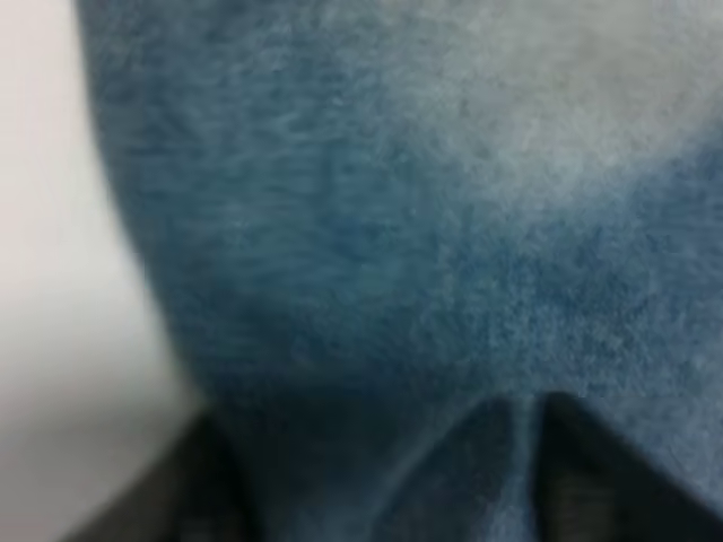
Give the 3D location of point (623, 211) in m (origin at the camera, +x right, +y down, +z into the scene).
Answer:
(0.045, -0.011, 0.121)

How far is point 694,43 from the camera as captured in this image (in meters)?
0.114

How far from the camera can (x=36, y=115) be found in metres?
0.095

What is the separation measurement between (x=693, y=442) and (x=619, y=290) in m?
0.041

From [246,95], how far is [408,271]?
3.8 centimetres

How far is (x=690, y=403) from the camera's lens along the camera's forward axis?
0.139m

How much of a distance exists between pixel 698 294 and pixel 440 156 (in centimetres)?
6.1

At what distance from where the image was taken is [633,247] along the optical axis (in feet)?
0.408

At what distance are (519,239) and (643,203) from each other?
24mm

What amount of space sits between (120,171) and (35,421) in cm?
4.3

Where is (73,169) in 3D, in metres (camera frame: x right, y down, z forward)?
(-0.041, -0.014, 0.098)

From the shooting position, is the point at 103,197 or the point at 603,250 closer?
the point at 103,197

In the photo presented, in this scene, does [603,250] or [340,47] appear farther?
[603,250]

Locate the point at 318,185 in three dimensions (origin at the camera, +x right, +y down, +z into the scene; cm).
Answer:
(-0.7, -1.3, 10.6)

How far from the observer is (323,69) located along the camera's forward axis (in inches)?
3.94

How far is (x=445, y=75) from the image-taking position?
0.105 m

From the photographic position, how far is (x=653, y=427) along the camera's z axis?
0.139m

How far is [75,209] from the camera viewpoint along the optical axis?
0.100 meters

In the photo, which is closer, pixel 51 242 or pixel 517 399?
pixel 51 242

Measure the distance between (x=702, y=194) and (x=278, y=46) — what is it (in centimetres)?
7.9

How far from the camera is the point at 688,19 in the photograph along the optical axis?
11.2 cm
